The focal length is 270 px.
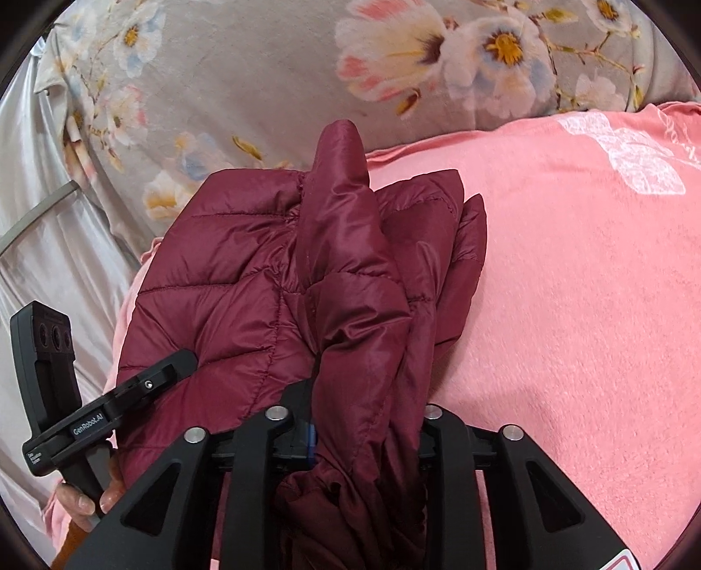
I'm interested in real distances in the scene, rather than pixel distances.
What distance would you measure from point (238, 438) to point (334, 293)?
0.06 metres

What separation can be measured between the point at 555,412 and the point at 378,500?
3.80 inches

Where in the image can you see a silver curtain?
(39, 245)

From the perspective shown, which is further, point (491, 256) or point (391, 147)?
point (391, 147)

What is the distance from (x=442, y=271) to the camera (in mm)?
106

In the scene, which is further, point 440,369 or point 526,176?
point 526,176

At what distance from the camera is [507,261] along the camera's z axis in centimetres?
18.0

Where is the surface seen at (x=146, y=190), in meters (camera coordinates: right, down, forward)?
(-0.489, -0.247, 0.475)

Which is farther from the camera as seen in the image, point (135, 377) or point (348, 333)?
point (135, 377)

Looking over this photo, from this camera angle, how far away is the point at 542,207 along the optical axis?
0.20 m

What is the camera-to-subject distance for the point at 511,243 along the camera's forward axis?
0.19m

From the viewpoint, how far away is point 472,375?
13.7cm

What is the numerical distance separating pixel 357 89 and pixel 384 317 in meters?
0.39

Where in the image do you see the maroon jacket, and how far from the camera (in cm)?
(272, 280), 15.0 cm

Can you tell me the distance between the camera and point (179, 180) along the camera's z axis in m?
0.48

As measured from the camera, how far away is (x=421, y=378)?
80 millimetres

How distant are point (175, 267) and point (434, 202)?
0.17 m

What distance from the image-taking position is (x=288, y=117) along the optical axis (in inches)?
14.45

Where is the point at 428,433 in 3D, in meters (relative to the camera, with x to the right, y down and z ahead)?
(0.024, 0.043, 0.074)
